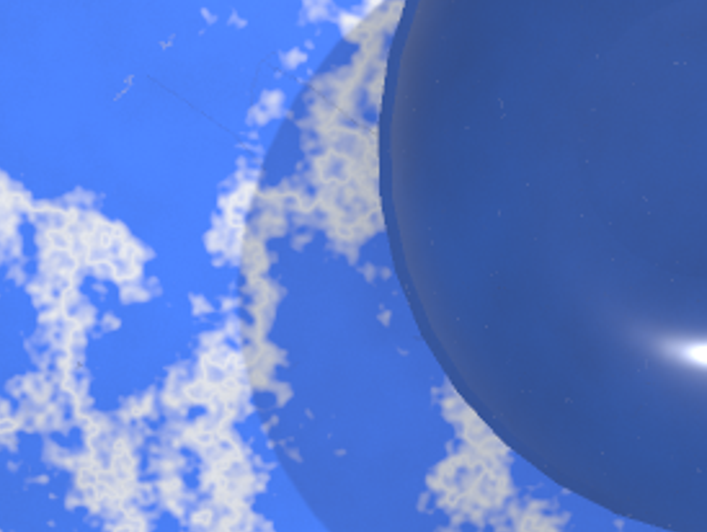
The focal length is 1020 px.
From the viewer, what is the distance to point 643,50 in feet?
0.924

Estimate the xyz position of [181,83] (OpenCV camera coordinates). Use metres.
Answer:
(-0.048, -0.051, 0.286)

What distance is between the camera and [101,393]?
302mm

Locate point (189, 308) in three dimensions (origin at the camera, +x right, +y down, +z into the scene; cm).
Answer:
(-4.8, 1.2, 29.8)

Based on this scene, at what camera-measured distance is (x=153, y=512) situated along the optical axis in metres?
0.309

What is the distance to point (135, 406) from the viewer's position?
303mm

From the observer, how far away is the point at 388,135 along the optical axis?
23.7 centimetres

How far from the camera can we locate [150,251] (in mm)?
295

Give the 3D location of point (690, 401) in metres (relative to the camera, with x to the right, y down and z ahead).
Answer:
(0.093, 0.037, 0.284)

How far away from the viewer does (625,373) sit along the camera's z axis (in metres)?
0.285

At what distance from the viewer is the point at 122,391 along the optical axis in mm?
302

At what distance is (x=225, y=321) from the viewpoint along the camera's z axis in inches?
11.75
